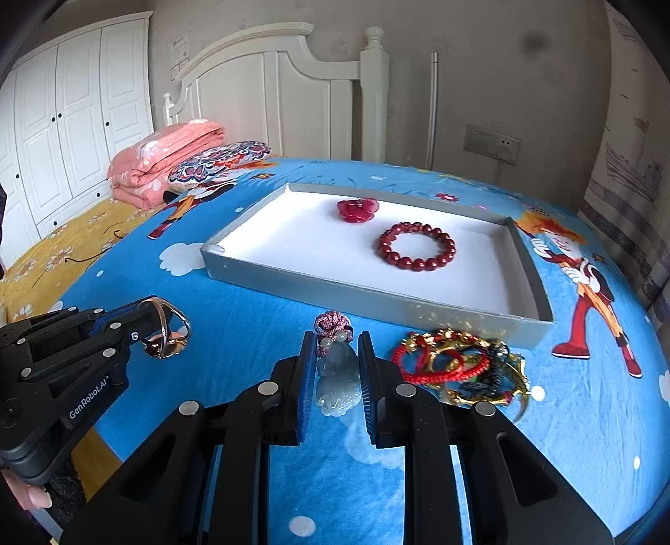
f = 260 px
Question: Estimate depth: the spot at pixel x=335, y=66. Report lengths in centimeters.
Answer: About 65.3cm from the camera.

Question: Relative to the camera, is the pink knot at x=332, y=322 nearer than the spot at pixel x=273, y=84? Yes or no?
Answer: Yes.

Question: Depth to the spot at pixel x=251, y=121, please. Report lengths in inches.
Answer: About 37.6in from the camera.

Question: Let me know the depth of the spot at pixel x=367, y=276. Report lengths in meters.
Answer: The depth is 0.219m.

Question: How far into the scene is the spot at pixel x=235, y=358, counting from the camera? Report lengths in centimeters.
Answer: About 15.9cm.

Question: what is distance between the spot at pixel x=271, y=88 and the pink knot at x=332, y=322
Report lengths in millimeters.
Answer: About 1073mm.

